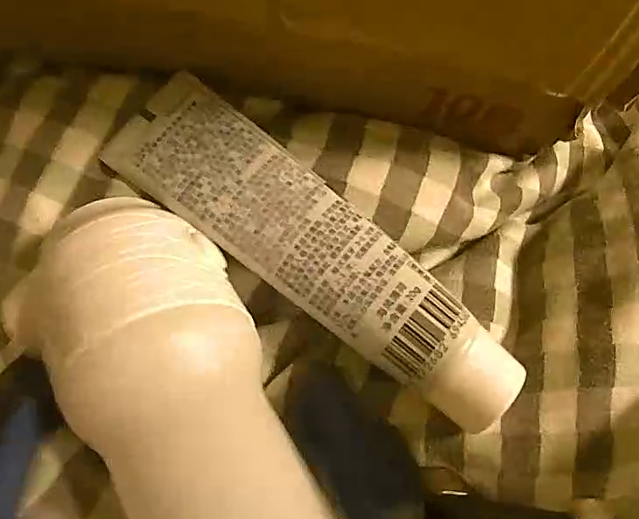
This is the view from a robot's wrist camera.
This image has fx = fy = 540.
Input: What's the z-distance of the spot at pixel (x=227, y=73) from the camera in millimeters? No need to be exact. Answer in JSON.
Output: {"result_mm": 131}
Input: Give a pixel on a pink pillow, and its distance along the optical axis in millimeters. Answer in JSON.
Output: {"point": null, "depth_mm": null}
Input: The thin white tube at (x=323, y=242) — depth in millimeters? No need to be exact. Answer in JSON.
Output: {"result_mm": 115}
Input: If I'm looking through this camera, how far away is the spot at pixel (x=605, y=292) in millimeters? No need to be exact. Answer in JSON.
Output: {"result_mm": 124}
